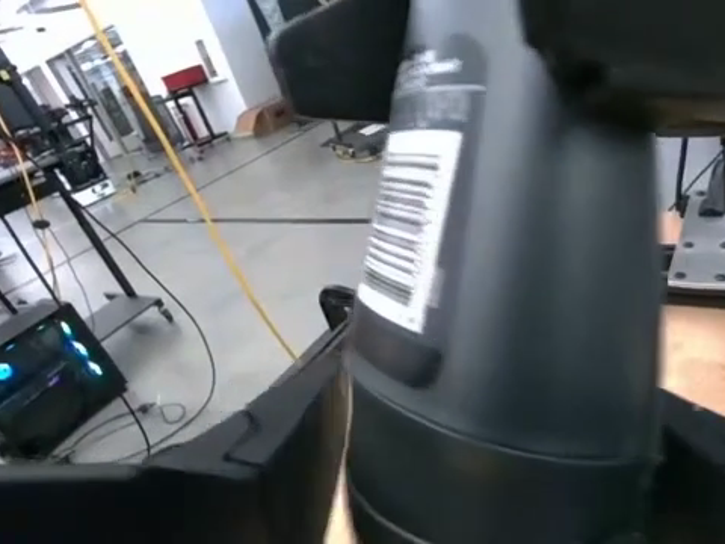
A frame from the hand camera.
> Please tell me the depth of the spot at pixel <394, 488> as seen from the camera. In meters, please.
Approx. 0.06 metres
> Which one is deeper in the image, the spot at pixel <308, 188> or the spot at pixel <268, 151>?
The spot at pixel <268, 151>
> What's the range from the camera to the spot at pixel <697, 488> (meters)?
Approx. 0.06 metres
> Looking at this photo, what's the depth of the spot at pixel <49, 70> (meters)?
Approx. 5.18 metres
